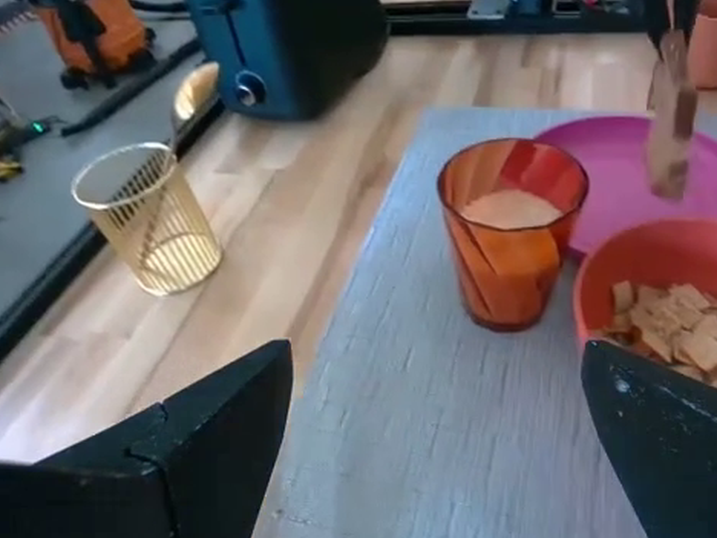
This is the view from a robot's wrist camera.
In the depth comparison of the orange cup at x=512, y=230 and the surface at x=172, y=324, the closer one is the orange cup at x=512, y=230.
The surface at x=302, y=63 lies at roughly 0.550 m from the camera.
Of the surface at x=11, y=29 and the surface at x=556, y=455, the more remote from the camera is the surface at x=11, y=29.
In the depth comparison of the surface at x=474, y=65 and the surface at x=63, y=445, the closer one is the surface at x=63, y=445.
From the look of it, the surface at x=54, y=370 is 0.410 m from the camera.
The real-world distance between the orange cup at x=512, y=230 and the surface at x=172, y=324 is approximately 0.291 m.
